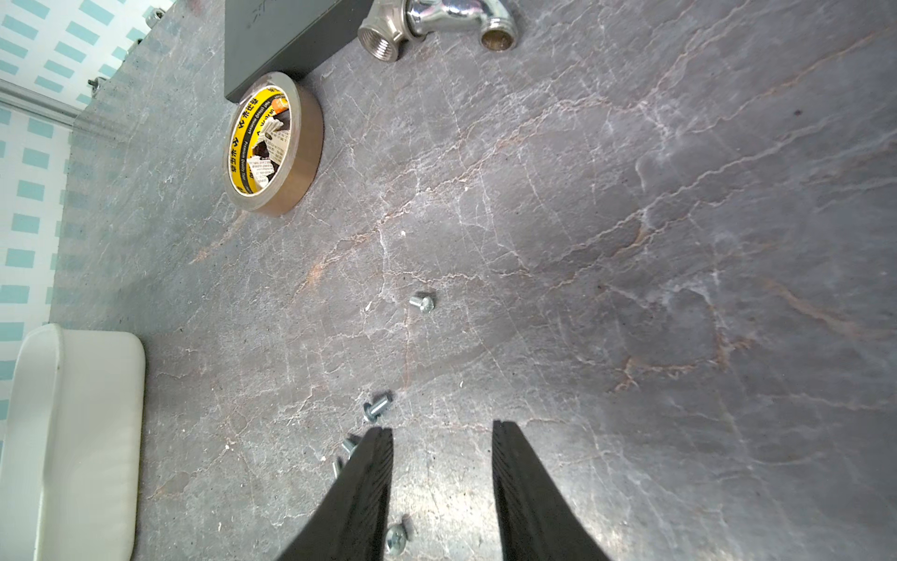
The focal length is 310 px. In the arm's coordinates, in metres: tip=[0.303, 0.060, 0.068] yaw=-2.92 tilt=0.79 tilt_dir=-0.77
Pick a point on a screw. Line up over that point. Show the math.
Screw: at (375, 410)
Where the gripper would land: (506, 407)
Gap right in the picture ≈ -0.076 m
Gap up in the picture ≈ -0.011 m
Picture right, in the arm's axes = (cos(yaw), sin(yaw)) = (cos(-2.92), sin(-2.92)) = (-0.976, -0.220)
Picture up, in the arm's axes = (-sin(yaw), cos(yaw)) = (0.220, -0.976)
Move = gap right × picture right + gap up × picture up = -0.076 × (-0.976, -0.220) + (-0.011) × (0.220, -0.976) = (0.072, 0.027) m
Goal = tip + move = (0.303, 0.060) + (0.072, 0.027) = (0.375, 0.087) m
Length of the move = √(0.072² + 0.027²) = 0.077 m
Lined up before the move (within 0.02 m)? 0.077 ≥ 0.02, so no
